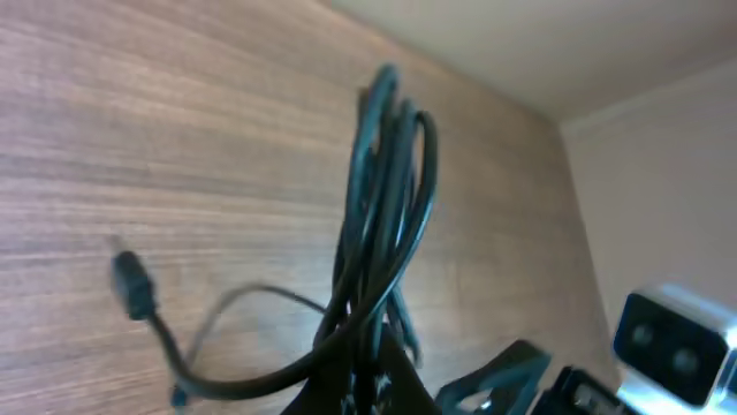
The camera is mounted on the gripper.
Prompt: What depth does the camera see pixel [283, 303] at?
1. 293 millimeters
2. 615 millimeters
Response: 1. 293 millimeters

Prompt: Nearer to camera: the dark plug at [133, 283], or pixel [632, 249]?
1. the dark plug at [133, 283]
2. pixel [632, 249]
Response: 1. the dark plug at [133, 283]

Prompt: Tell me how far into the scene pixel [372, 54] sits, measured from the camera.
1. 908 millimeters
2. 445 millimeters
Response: 2. 445 millimeters

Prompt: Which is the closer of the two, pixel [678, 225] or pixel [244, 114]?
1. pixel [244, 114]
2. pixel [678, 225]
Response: 1. pixel [244, 114]

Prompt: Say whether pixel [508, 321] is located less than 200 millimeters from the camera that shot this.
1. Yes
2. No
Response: 2. No

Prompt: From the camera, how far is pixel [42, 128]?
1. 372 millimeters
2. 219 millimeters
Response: 2. 219 millimeters

